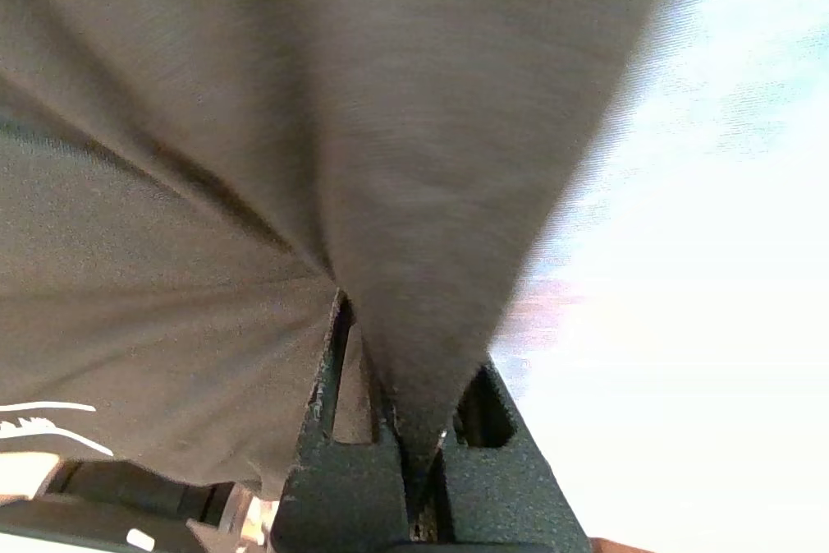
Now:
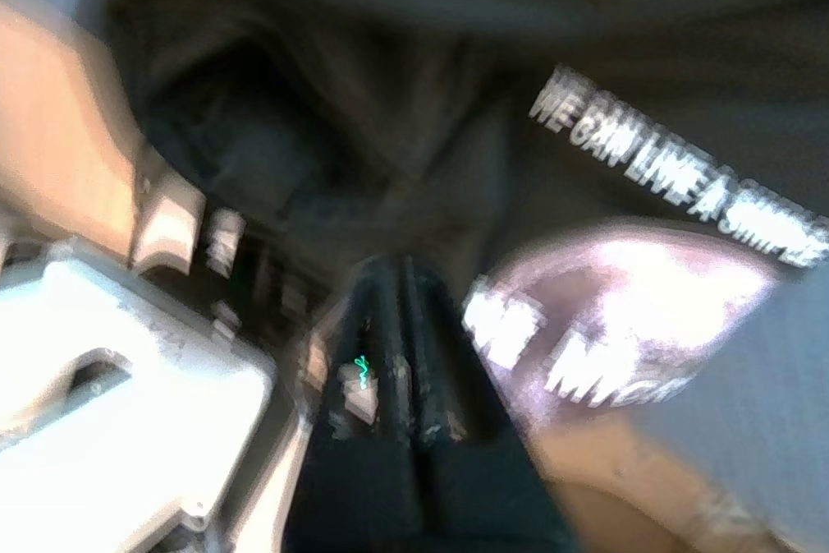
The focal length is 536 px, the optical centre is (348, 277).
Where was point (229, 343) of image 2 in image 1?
out of view
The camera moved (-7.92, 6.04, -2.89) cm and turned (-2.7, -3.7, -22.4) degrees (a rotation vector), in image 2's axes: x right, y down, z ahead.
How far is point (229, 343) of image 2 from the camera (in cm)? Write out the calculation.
Same point in image 1: out of view, so can't triangulate
Depth ≈ 40.6 cm
